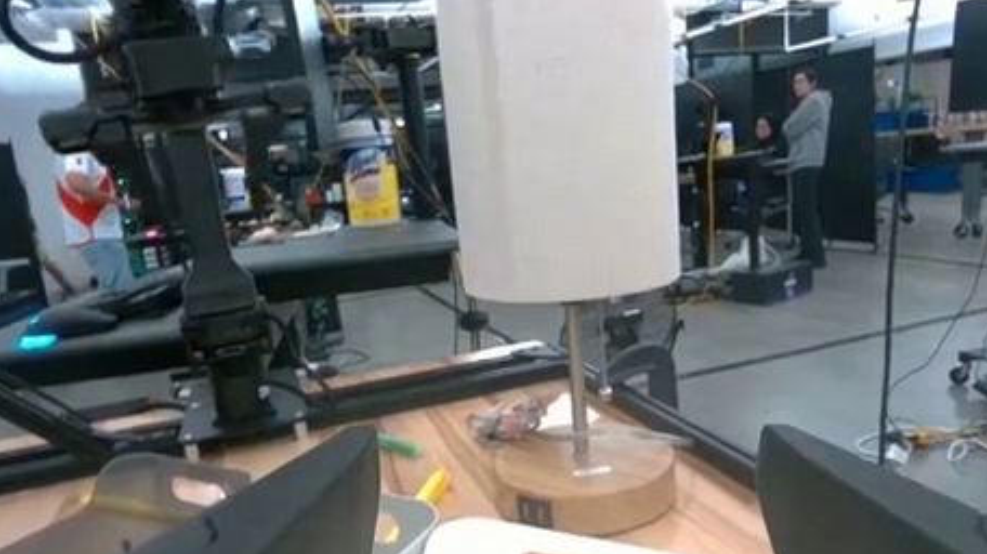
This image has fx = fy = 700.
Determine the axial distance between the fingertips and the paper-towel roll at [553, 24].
Looks like 32.9 centimeters.

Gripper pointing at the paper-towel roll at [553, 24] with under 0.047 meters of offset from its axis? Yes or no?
No

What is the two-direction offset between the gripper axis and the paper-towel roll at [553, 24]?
Move the gripper 1.5 centimeters to the right and 8.2 centimeters up.

